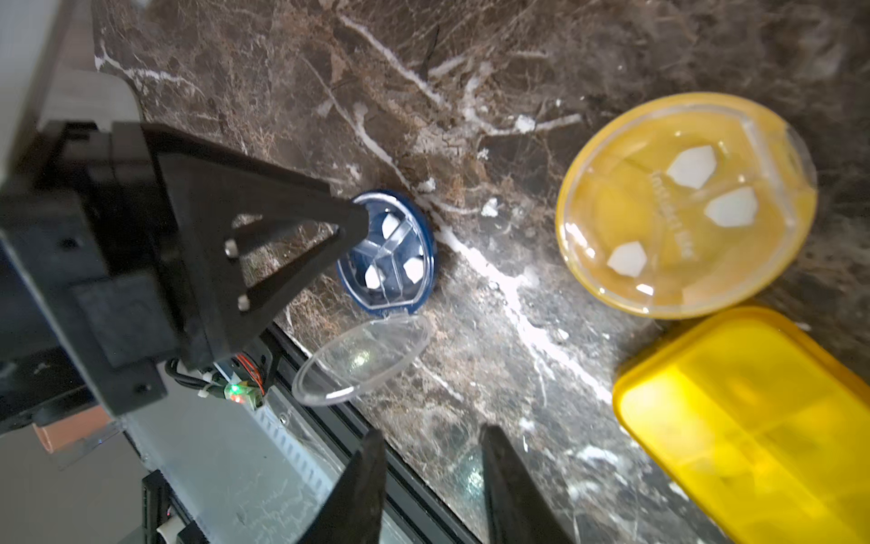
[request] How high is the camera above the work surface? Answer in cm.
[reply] 15.8 cm.
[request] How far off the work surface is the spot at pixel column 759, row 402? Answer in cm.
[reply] 2.2 cm.
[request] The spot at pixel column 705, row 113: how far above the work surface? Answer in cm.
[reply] 1.8 cm.
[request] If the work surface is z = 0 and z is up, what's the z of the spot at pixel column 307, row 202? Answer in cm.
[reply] 7.0 cm.
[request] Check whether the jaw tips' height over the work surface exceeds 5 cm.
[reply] Yep.
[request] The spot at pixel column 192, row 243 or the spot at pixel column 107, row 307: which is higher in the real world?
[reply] The spot at pixel column 107, row 307.
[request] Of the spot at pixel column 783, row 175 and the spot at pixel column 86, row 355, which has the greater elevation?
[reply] The spot at pixel column 86, row 355.
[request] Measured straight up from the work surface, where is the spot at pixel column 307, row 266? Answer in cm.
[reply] 6.6 cm.
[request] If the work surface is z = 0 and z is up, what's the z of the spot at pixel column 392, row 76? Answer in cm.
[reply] 0.0 cm.
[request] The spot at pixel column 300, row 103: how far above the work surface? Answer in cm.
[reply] 0.0 cm.
